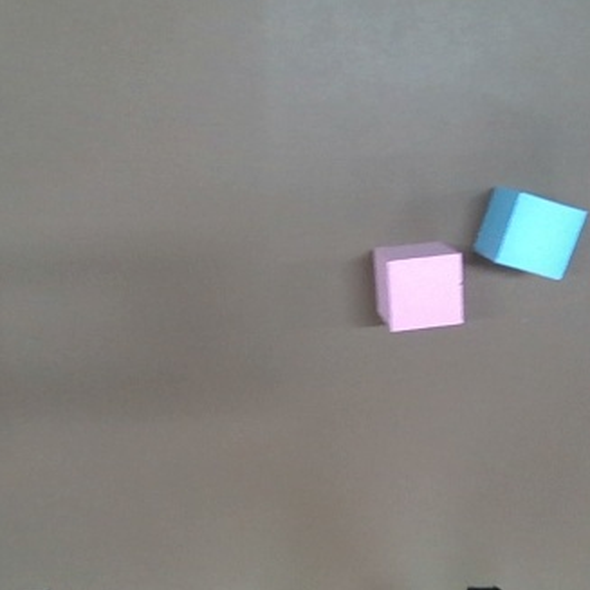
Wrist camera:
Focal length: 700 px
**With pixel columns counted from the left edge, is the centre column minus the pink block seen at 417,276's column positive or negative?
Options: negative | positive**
negative

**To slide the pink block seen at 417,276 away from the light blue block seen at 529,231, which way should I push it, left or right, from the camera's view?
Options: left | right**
left

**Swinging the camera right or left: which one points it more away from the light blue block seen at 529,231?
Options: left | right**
left

